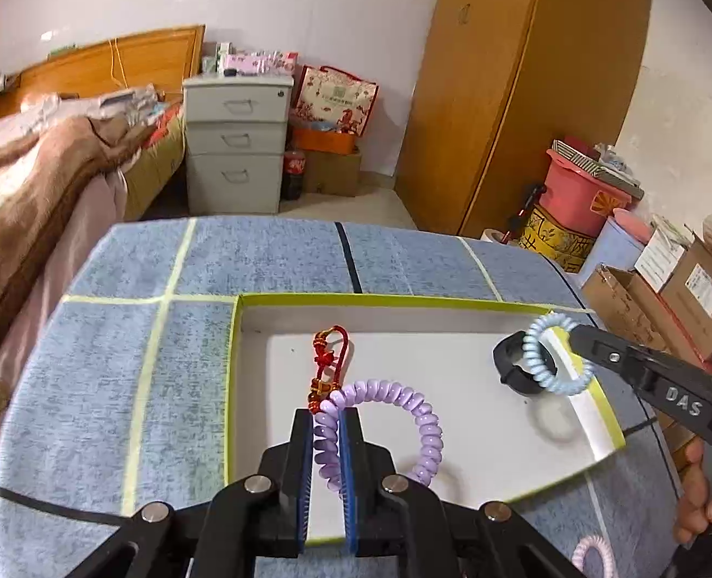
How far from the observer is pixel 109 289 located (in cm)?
22.2

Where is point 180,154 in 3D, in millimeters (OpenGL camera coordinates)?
(-621, 515, -1036)

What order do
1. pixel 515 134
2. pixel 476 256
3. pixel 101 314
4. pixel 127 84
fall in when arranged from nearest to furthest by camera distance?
pixel 101 314 → pixel 476 256 → pixel 515 134 → pixel 127 84

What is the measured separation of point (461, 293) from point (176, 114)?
1281mm

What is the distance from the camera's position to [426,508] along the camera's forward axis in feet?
0.205

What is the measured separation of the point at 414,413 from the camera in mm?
130

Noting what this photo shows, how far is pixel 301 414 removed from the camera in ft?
0.350

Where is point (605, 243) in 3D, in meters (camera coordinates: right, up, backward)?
(0.784, 0.169, -0.830)

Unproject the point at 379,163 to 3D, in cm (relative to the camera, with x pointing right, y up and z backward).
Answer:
(14.0, 69.2, -174.9)

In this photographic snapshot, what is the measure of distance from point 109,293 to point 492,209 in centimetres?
112.5

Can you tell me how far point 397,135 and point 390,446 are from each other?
5.743 ft

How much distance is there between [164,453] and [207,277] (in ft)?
0.497

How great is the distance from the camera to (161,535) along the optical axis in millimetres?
46

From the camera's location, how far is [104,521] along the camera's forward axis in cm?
10.1

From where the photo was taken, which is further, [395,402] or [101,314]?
[101,314]

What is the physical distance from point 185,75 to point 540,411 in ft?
5.470

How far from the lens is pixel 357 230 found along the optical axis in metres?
0.359

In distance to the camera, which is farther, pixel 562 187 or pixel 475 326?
pixel 562 187

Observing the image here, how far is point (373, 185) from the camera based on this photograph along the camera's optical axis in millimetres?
1809

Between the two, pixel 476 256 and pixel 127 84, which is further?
pixel 127 84

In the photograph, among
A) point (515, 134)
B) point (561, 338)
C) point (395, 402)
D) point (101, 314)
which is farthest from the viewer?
point (515, 134)

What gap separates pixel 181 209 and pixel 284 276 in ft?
4.035

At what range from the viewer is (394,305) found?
240 mm
